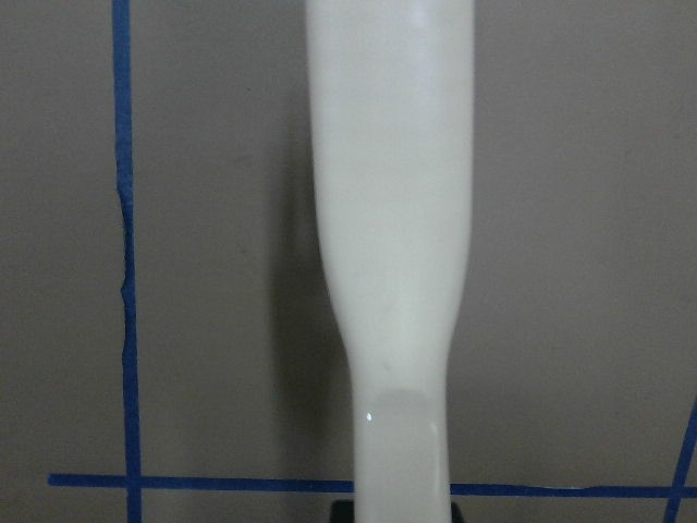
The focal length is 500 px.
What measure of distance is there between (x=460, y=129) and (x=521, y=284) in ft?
0.779

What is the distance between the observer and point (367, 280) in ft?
0.408

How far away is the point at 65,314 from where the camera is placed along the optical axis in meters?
0.326

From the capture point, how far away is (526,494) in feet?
1.235

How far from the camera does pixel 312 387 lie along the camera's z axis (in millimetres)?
348

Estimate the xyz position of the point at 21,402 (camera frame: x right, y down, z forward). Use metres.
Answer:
(-0.222, 0.096, 0.339)

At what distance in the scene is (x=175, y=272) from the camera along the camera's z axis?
32.4 centimetres

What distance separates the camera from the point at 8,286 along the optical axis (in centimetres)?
32.0

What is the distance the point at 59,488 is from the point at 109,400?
0.263ft

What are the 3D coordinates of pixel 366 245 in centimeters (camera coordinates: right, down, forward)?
(0.4, -0.3, 12.3)

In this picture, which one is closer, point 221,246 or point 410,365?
point 410,365

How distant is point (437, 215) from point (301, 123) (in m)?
0.204

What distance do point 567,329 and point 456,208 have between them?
0.862 ft

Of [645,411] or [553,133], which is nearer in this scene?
[553,133]

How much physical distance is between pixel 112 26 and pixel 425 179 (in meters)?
0.255

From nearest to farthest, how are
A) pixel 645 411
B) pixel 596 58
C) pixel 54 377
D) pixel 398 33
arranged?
pixel 398 33
pixel 596 58
pixel 54 377
pixel 645 411

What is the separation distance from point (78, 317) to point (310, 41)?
0.277m

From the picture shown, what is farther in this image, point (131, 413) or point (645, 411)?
point (645, 411)

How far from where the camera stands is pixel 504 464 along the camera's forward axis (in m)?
0.371

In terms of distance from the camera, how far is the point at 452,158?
123mm

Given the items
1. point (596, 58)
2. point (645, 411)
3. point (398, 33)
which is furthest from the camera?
point (645, 411)

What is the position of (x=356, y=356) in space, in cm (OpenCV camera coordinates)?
(0.2, 2.5, 13.1)

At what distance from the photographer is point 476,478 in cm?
37.2
